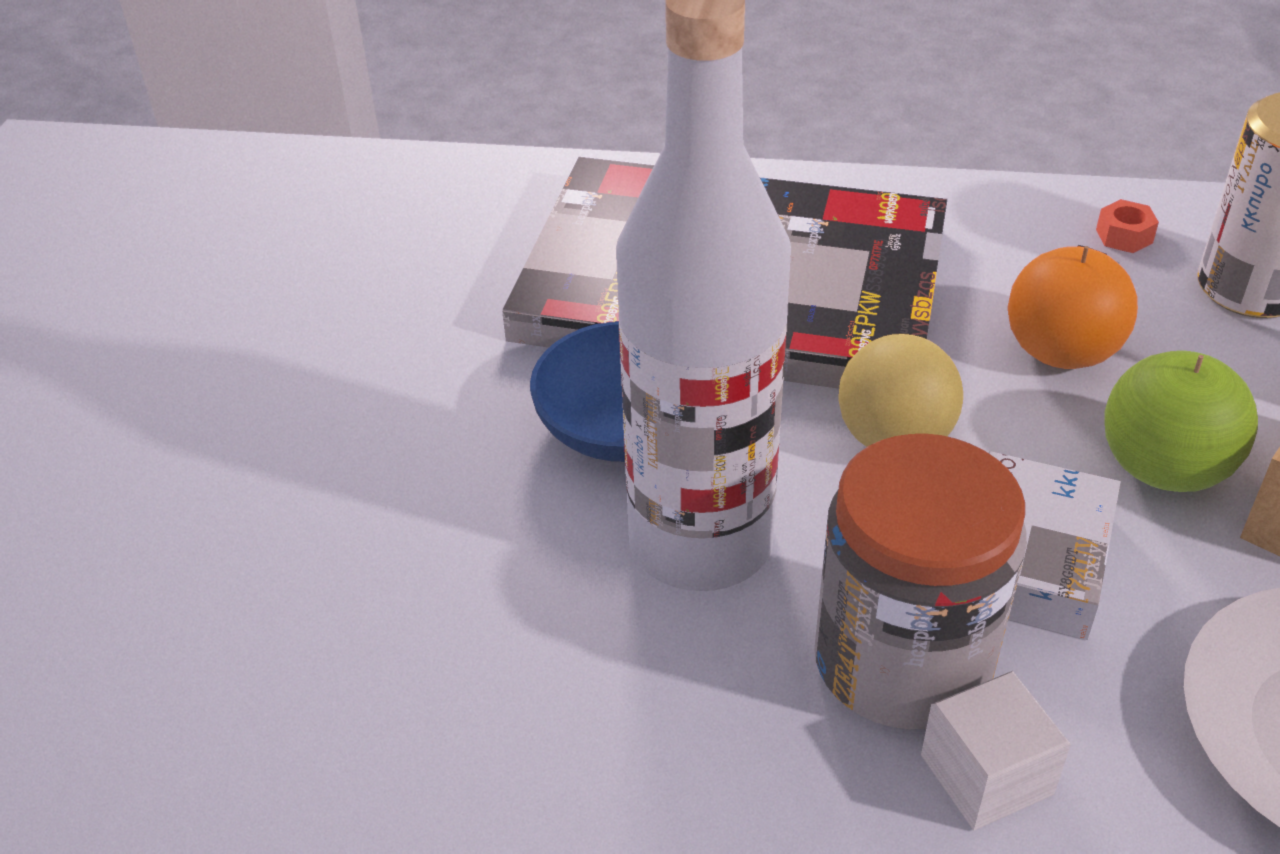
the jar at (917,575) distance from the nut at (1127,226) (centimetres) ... 42.4
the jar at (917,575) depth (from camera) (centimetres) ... 57.0
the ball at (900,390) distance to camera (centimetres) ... 72.6
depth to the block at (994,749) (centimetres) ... 58.7
